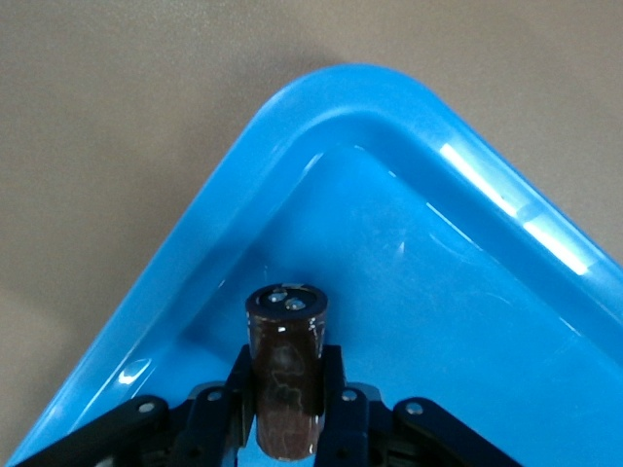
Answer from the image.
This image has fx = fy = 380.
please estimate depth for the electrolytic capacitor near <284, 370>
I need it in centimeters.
The electrolytic capacitor near <284, 370> sits about 13.0 cm away.

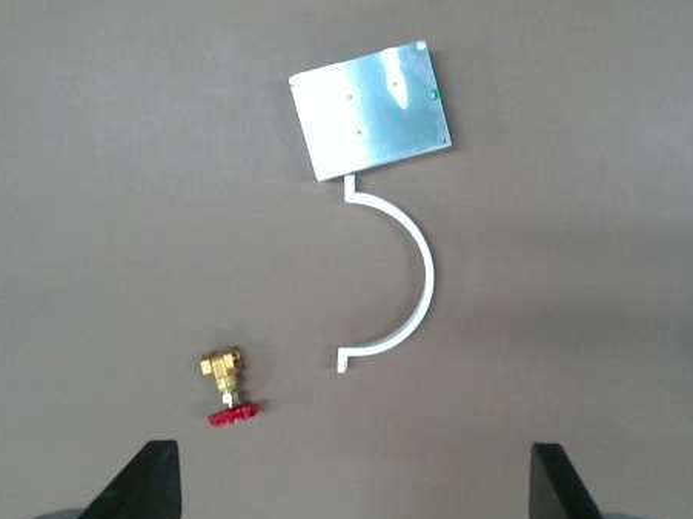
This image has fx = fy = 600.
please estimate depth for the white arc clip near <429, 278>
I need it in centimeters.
The white arc clip near <429, 278> sits about 58.2 cm away.

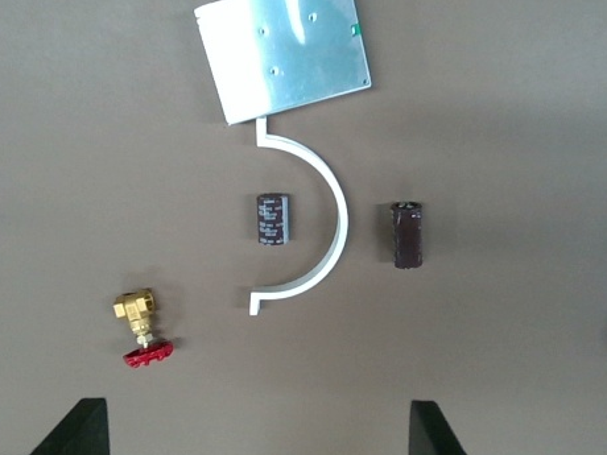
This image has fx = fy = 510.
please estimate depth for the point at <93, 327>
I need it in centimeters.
The point at <93, 327> sits about 54.8 cm away.

